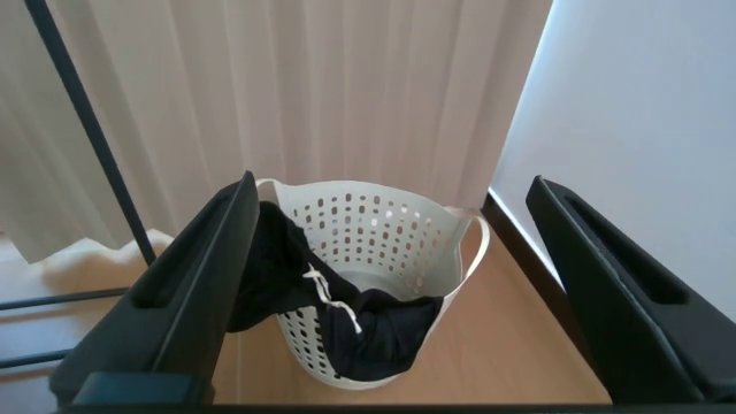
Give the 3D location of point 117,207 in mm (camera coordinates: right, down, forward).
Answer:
(-686, -1, 1020)

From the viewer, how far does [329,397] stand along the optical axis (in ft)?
2.705

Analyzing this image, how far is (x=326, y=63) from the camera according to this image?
87.9 centimetres

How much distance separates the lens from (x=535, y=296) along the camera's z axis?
108.9cm

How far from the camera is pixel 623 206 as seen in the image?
809 mm

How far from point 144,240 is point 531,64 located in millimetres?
1047

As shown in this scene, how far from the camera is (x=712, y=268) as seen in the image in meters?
0.654

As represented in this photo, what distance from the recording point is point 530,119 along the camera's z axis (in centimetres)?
105.3

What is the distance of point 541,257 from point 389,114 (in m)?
0.596

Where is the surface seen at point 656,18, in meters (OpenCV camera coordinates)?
(0.541, -0.355, 0.698)

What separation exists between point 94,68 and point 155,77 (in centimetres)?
12.9

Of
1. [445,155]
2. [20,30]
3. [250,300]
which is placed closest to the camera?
[250,300]

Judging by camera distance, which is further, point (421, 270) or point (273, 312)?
point (421, 270)

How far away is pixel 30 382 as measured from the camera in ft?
2.664

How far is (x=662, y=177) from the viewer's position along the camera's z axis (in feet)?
2.365

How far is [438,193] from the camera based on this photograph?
4.153 ft

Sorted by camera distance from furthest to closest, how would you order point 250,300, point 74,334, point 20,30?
point 74,334, point 20,30, point 250,300

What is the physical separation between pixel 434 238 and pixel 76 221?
3.231 feet

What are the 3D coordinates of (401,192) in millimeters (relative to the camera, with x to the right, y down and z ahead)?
(82, -36, 886)

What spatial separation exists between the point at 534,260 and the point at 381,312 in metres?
0.687

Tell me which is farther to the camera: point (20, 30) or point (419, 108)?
point (419, 108)

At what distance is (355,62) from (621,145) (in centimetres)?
62.2

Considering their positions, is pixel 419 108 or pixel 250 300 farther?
pixel 419 108
